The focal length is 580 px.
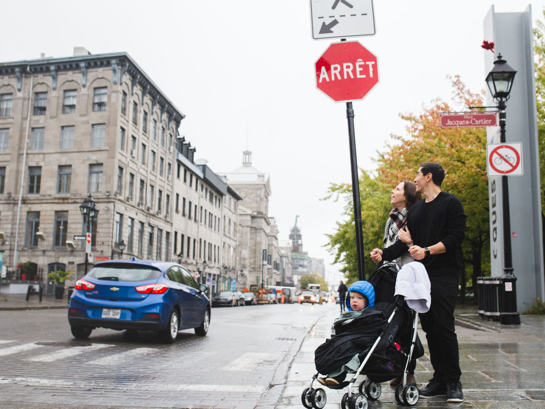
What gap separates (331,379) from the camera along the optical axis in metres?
4.23

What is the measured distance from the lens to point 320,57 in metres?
5.43

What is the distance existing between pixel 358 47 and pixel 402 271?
2180 mm

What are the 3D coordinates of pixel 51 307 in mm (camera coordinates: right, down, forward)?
(-9969, 4654, 26163)

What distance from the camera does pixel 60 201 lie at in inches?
1637

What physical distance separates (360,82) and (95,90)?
40.8 metres

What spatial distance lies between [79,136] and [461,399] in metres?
41.6

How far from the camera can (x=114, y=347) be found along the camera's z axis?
9.66 meters

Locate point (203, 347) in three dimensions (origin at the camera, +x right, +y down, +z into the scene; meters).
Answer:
(-1.23, 2.56, 10.41)

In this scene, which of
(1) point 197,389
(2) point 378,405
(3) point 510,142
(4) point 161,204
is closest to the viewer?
(2) point 378,405

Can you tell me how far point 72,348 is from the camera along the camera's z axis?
9.19 m

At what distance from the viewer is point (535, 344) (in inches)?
340

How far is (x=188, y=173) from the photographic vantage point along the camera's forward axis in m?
60.6

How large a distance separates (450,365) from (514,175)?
9.90 m

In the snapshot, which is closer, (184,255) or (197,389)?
(197,389)

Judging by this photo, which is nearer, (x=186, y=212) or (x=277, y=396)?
(x=277, y=396)

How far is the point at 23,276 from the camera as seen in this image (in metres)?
38.9

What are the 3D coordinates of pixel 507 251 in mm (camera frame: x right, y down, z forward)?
(5217, 1039, 12887)

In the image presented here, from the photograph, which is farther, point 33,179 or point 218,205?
point 218,205

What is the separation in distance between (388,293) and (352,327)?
54cm

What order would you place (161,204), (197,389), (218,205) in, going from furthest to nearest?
(218,205)
(161,204)
(197,389)

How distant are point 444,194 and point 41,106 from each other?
144ft

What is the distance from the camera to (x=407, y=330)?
4608mm
